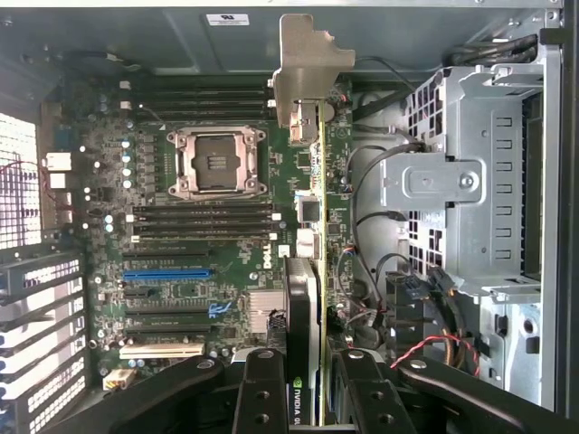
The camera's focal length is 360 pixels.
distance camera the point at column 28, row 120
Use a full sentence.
Relative to the camera, the point at column 28, row 120 sits at a depth of 32 centimeters.
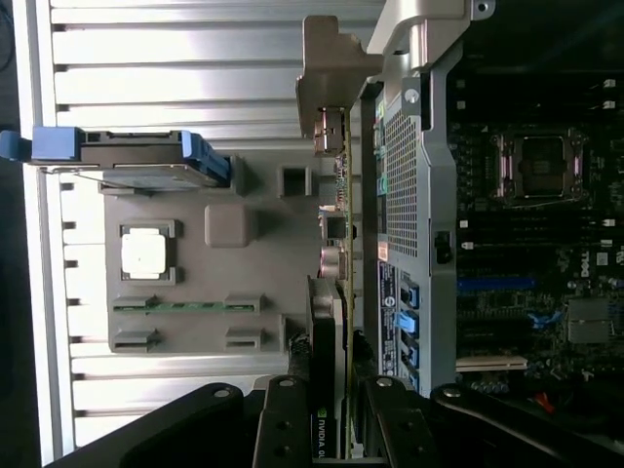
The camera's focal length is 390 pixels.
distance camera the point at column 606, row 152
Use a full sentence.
Relative to the camera, the point at column 606, row 152 sits at a depth of 39 centimeters.
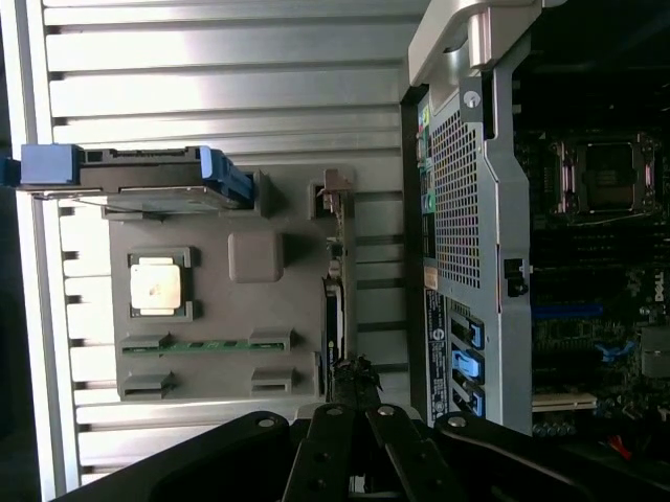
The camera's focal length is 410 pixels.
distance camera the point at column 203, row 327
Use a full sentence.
Relative to the camera, the point at column 203, row 327 sits at a depth of 37 centimeters.
